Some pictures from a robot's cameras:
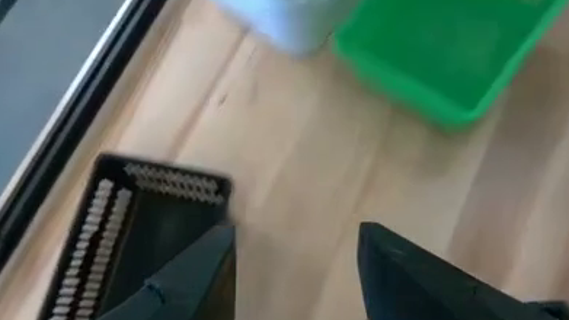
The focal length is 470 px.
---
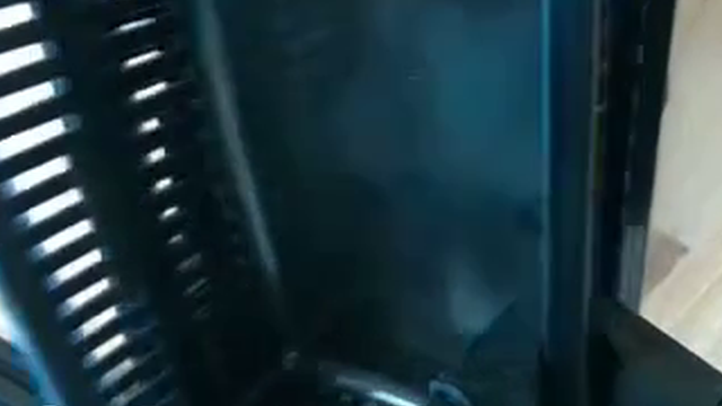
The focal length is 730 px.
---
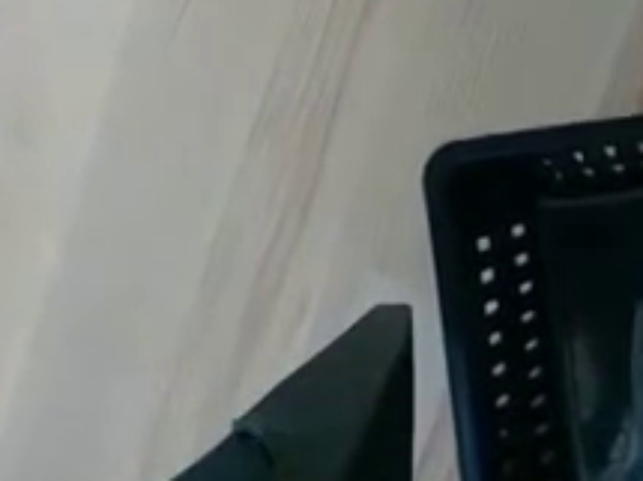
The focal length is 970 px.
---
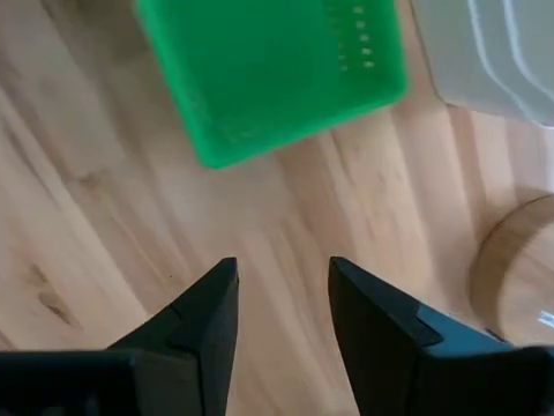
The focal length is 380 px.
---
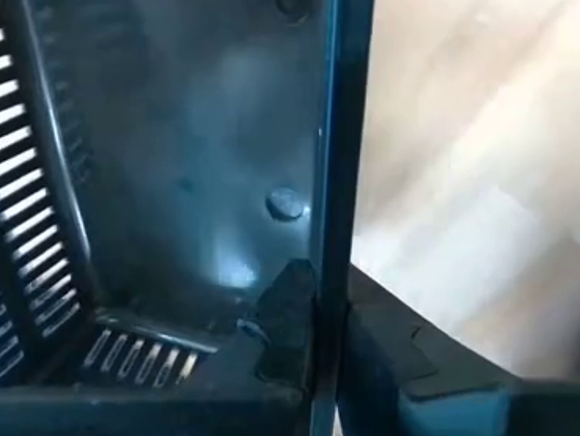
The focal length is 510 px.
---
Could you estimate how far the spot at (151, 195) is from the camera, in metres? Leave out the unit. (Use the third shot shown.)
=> 0.286
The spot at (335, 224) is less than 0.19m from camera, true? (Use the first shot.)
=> No.
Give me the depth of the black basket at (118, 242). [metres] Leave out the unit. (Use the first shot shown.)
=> 0.374
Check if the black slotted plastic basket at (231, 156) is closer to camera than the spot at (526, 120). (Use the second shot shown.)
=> No.
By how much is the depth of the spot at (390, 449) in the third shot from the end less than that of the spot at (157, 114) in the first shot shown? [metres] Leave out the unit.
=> 0.339
